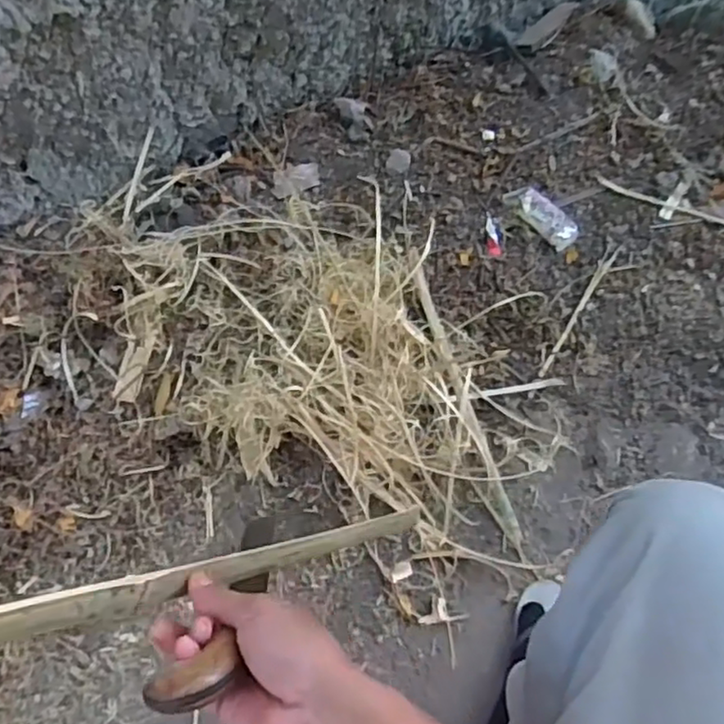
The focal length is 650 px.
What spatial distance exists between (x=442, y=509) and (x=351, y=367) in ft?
0.714

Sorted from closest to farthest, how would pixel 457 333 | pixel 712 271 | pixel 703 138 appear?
pixel 457 333
pixel 712 271
pixel 703 138

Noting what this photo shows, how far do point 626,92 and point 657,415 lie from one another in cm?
64.8

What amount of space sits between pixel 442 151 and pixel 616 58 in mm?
450

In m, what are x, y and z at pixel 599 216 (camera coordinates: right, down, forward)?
(0.398, -0.244, 1.080)

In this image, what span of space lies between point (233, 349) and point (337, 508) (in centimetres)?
24.9

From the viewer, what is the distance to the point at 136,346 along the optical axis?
34.28 inches

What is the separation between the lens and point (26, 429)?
83.5cm

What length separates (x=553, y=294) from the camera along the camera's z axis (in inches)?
40.49

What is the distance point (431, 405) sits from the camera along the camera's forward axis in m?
0.876

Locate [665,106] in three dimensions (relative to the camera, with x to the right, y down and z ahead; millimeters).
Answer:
(570, -479, 1196)

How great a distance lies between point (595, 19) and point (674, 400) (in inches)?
31.04

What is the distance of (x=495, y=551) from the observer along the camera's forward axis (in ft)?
2.761

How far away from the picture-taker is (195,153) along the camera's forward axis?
1024mm

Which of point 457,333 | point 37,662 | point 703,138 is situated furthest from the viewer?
point 703,138

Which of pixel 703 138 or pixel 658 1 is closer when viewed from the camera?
pixel 703 138

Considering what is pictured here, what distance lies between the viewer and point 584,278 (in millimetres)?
1039

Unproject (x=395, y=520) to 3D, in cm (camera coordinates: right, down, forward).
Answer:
(3.5, 16.0, 67.0)

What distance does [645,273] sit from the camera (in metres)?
1.031

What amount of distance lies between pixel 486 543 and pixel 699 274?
0.585 m

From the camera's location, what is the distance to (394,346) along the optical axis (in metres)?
0.883

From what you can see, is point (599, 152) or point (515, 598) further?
point (599, 152)

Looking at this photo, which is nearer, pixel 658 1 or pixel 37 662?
pixel 37 662
